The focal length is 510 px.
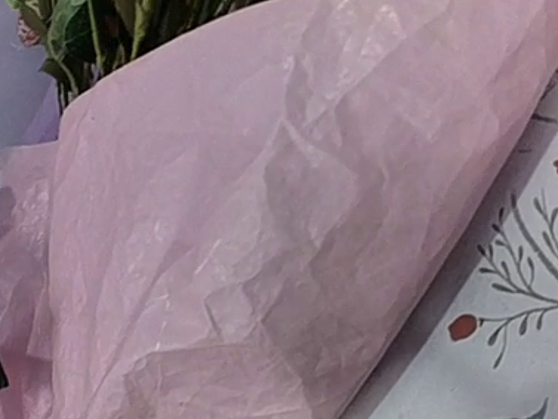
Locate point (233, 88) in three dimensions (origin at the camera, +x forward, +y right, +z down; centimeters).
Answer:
(10.8, -1.0, -2.6)

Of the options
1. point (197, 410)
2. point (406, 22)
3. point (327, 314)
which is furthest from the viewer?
point (197, 410)

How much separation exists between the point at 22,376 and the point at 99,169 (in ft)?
0.476

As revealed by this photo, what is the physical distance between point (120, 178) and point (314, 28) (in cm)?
7.9

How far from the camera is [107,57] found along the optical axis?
188mm

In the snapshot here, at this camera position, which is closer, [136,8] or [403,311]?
[403,311]

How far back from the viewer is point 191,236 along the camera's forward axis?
119mm

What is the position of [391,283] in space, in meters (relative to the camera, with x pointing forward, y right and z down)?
(0.106, 0.024, 0.016)

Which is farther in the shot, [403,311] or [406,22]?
[403,311]

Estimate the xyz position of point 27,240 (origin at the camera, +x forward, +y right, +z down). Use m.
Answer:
(0.243, -0.132, 0.017)

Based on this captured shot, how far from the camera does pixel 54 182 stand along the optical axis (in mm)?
201

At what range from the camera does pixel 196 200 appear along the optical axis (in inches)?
4.63

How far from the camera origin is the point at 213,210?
0.113 metres

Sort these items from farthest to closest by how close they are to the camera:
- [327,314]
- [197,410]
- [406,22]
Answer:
[197,410], [327,314], [406,22]

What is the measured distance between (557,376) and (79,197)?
161mm

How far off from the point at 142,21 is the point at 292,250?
0.080 metres

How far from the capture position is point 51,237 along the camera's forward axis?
0.204m

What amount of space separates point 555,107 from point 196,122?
83mm

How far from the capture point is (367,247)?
10.3 centimetres

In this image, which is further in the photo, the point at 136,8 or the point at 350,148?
the point at 136,8

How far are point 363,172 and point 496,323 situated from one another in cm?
4.6

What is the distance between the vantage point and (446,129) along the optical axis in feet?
0.302

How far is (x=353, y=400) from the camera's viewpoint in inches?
5.24
